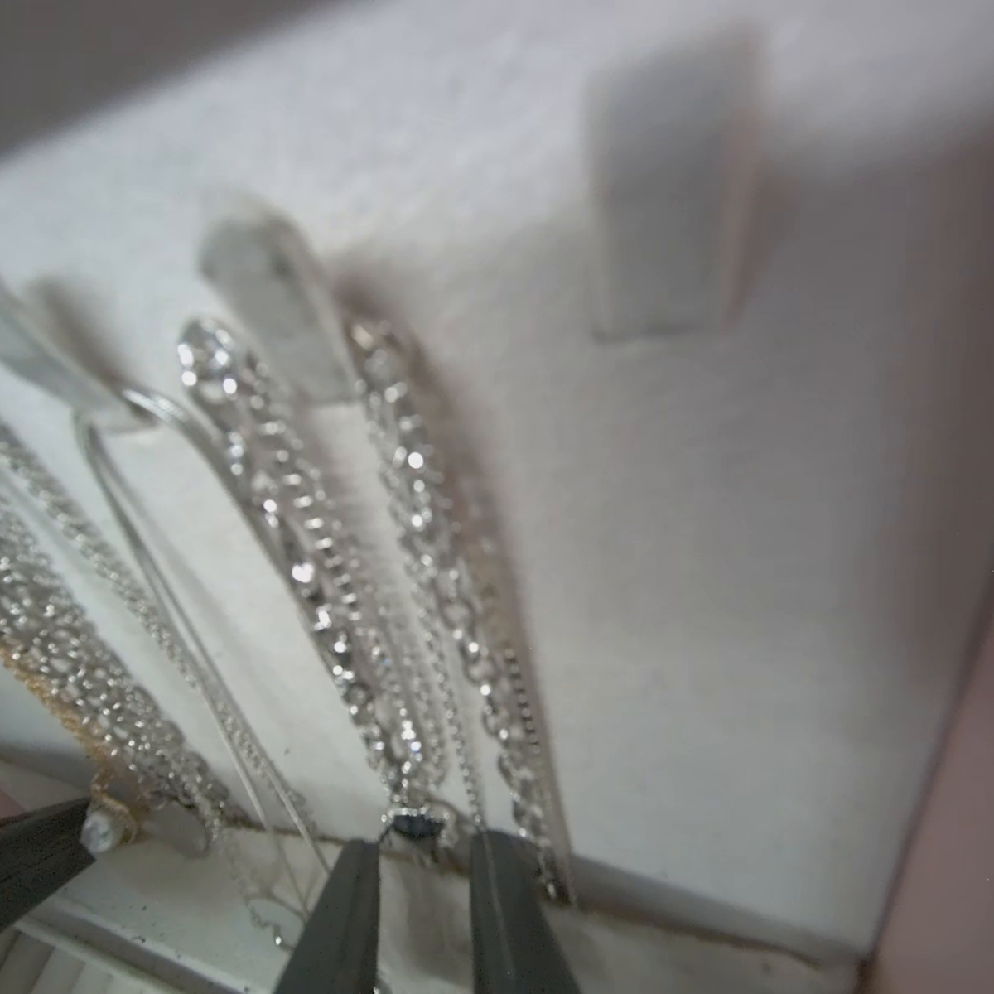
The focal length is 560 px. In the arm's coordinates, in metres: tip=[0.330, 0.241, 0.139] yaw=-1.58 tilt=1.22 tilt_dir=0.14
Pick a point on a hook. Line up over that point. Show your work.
Hook: at (270, 292)
Spot straight below the gripper: (425, 845)
Error right in the picture ~ 0.016 m (measured in the arm's xy plane; from this camera angle, the point appears left of the landing spot)
Error up in the picture ~ 0.020 m
Picture right, in the arm's axes = (cos(yaw), sin(yaw)) = (cos(-1.58), sin(-1.58)) = (-0.009, -1.000)
Picture up, in the arm's axes = (-sin(yaw), cos(yaw)) = (1.000, -0.009)
Move = error right * picture right + error up * picture up = 0.016 * (-0.009, -1.000) + 0.020 * (1.000, -0.009) = (0.020, -0.016) m
Goal = tip + move = (0.330, 0.241) + (0.020, -0.016) = (0.350, 0.225) m
Length of the move = sqrt(0.020**2 + (-0.016)**2) = 0.026 m
Lined up before moving (within 0.02 m)? 0.026 >= 0.02, so no
